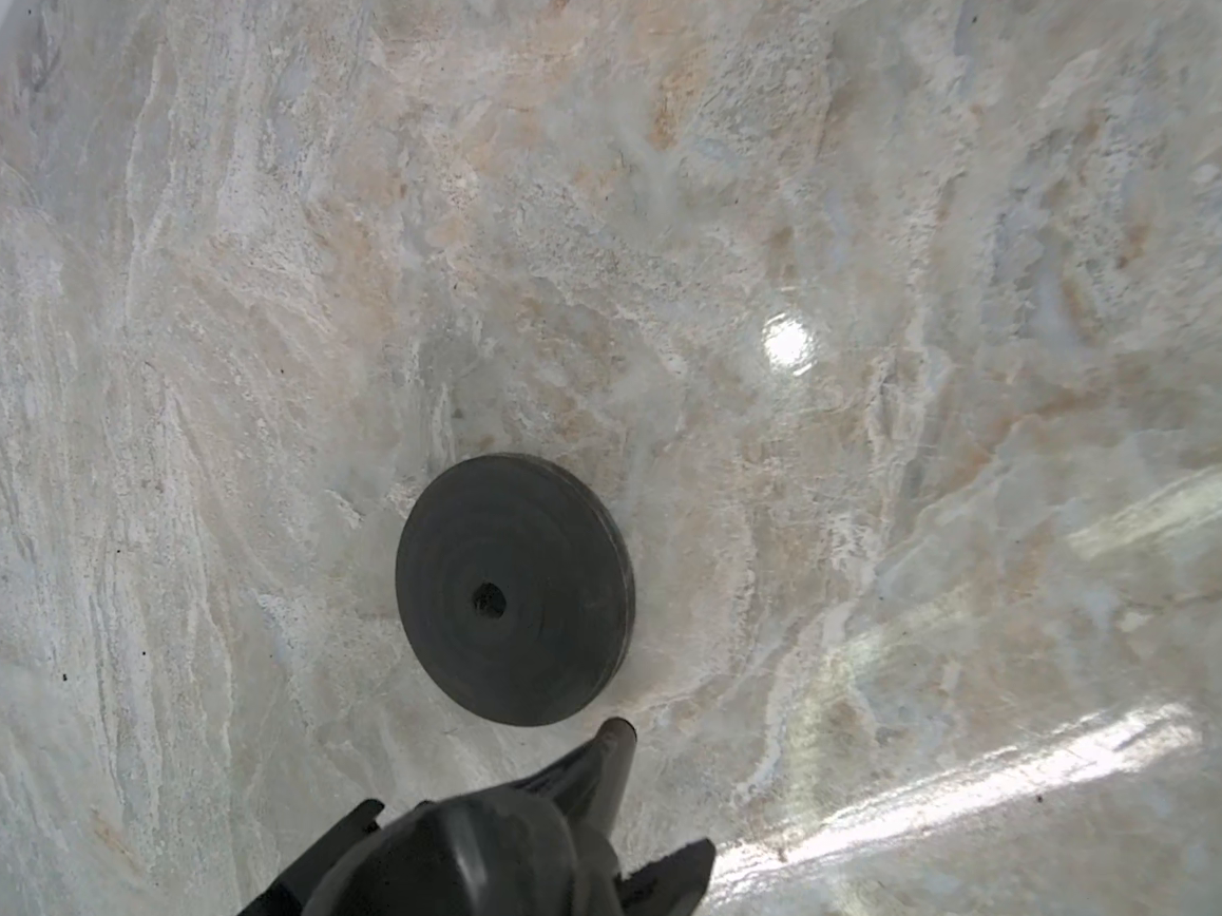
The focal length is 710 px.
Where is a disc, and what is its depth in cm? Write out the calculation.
Location: (512, 556)
Endpoints: (514, 455), (514, 724)
Apparent span = 724 − 455 = 269 px
True span ≈ 11.2 cm
Distance = focal length × true span / apparent span = 710 × 11.2 / 269 = 29.6 cm
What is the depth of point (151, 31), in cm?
36.8
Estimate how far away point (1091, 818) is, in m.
0.239
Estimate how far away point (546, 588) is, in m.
0.300
